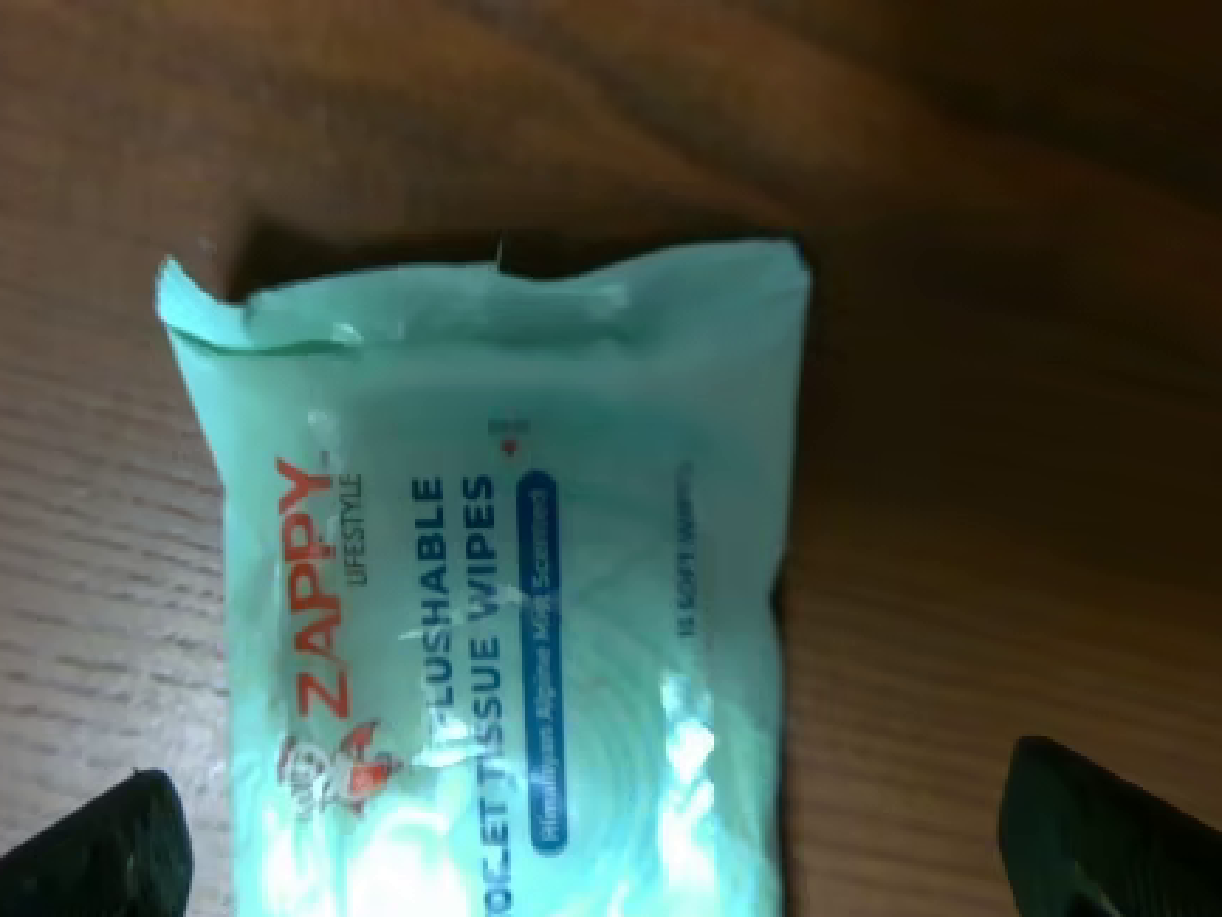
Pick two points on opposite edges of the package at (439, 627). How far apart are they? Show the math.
Real size: about 6.6 cm
Edge pixels: (227, 627), (774, 627)
Size in the image = 774 - 227 = 547 px
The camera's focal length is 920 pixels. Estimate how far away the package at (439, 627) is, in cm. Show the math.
Distance = focal length * real size / size in the image = 920 * 6.6 / 547 = 11.1 cm
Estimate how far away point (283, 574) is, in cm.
10.4
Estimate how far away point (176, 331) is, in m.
0.109
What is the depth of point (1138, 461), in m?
0.131
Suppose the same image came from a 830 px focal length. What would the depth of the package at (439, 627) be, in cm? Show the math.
Distance = focal length * real size / size in the image = 830 * 6.6 / 547 = 10.0 cm
